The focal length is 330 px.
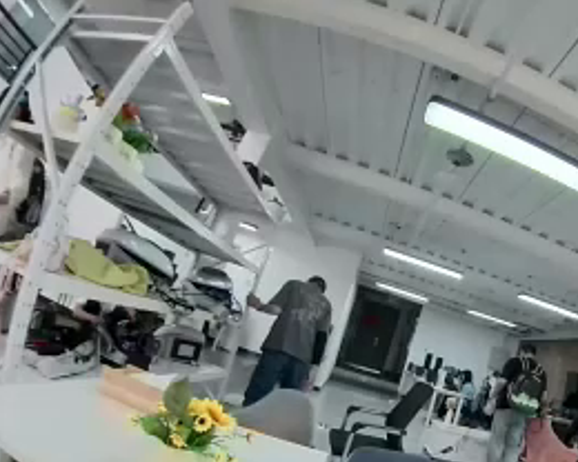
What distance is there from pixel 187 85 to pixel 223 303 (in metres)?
1.391

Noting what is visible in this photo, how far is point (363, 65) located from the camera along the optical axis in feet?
7.725

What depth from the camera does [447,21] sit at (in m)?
1.667

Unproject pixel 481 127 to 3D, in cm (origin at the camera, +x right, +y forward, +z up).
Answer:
(104.6, 175.1, 66.0)

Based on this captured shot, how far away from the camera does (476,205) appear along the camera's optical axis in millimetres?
3182

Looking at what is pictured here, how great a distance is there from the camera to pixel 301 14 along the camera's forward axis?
193.9 cm

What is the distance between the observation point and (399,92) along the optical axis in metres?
2.409

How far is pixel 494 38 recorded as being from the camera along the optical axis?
1.573 m

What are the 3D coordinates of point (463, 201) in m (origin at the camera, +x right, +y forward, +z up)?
(1.767, 3.247, 0.384)

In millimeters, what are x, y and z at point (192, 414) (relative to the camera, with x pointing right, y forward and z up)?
(-204, 616, -327)

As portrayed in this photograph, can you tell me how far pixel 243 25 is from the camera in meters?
2.354

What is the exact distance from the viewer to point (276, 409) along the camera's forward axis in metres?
1.628

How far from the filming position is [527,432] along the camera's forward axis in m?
2.338

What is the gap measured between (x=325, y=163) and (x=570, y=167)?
2.549 m

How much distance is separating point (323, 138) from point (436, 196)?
1.316m

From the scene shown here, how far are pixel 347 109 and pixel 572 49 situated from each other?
1.847 meters
